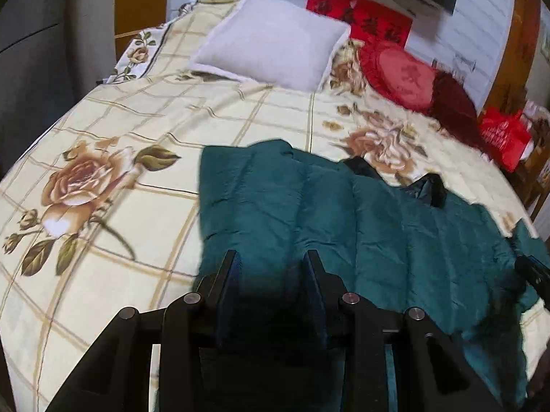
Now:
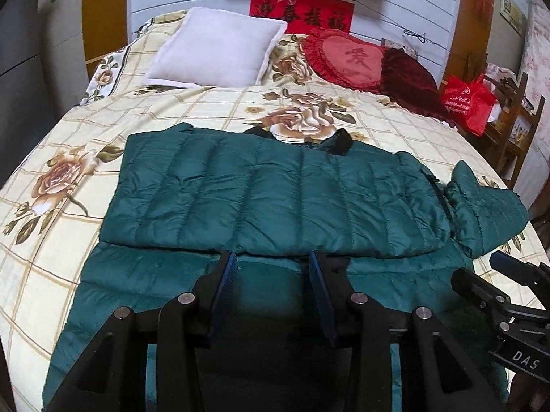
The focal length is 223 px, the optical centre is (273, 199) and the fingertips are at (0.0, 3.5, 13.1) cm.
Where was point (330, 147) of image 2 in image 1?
[430, 196]
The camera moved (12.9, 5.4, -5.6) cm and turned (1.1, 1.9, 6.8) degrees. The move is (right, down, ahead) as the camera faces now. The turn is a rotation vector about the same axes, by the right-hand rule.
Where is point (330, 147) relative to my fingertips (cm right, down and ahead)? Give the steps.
In image 1: (430, 196)
Lens distortion: too large to triangulate
Estimated depth ~ 32.0 cm
Right of the camera ~ 8.5 cm
Down from the camera ~ -7.9 cm
From the fingertips = (right, down, depth) - fingertips = (8.5, -7.9, 32.0) - (0.0, 3.5, 13.1) = (8.5, -11.4, 18.9) cm
Between the fingers? no
